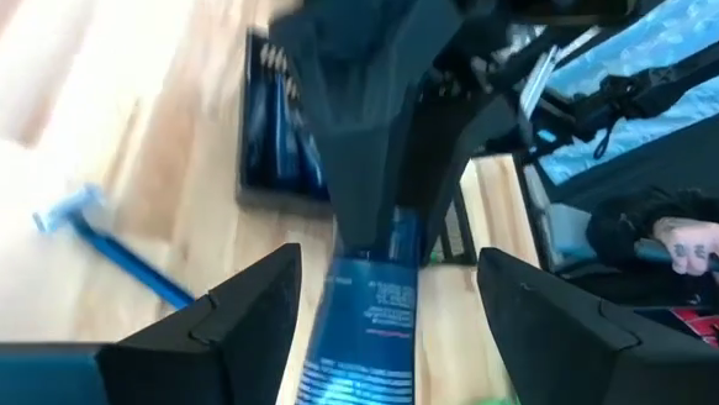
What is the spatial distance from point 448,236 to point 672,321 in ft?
1.565

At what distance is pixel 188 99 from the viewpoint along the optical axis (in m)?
0.337

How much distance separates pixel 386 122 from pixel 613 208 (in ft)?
2.700

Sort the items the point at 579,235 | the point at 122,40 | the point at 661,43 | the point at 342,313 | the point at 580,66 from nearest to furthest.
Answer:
the point at 342,313
the point at 122,40
the point at 579,235
the point at 661,43
the point at 580,66

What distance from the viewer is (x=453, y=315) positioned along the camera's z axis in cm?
40.4

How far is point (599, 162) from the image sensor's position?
7.377 ft

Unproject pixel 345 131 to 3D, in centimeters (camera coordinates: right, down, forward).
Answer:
(-0.4, -2.3, 12.7)

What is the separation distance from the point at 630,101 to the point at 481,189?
0.421 metres

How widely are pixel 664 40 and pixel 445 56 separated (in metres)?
2.485

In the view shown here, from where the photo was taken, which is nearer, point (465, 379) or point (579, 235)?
point (465, 379)

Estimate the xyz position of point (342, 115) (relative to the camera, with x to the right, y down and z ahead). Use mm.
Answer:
(-6, -28, 129)

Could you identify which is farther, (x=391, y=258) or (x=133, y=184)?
(x=133, y=184)

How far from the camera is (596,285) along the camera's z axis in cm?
74.7

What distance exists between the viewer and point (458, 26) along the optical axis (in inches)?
5.11

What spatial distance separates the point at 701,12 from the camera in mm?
1895

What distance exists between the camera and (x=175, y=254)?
0.278 metres

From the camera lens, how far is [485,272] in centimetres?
10.2

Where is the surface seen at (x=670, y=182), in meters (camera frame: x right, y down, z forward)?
(1.525, -0.100, 1.956)

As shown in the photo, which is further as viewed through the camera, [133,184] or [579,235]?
[579,235]

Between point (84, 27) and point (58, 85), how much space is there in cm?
6.2

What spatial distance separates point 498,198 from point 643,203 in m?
0.411

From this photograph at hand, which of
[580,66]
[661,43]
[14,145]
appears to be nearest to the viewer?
[14,145]

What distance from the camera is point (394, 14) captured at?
0.118 m
